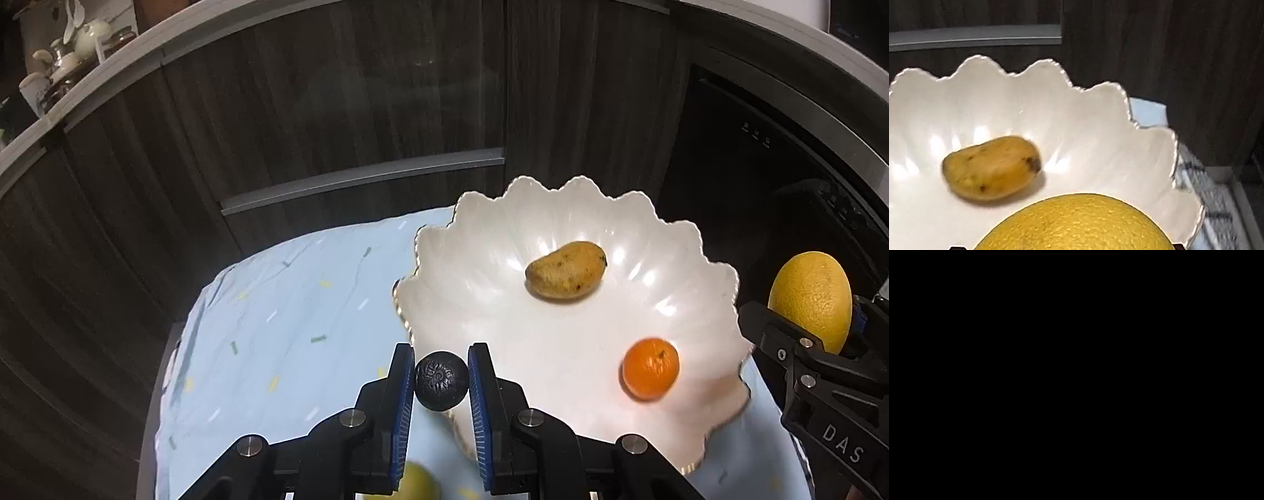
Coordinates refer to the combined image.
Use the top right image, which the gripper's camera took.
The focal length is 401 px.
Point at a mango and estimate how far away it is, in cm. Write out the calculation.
Position in the image: (990, 171)
Edge pixels: (947, 185), (1040, 157)
Span in pixels = √((1040 - 947)² + (185 - 157)²) = 97 px
True span ≈ 7.2 cm
Distance = focal length · true span / span in pixels = 401 · 7.2 / 97 = 29.8 cm
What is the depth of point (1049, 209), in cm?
9.2
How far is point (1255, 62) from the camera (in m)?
0.68
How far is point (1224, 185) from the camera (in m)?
0.92
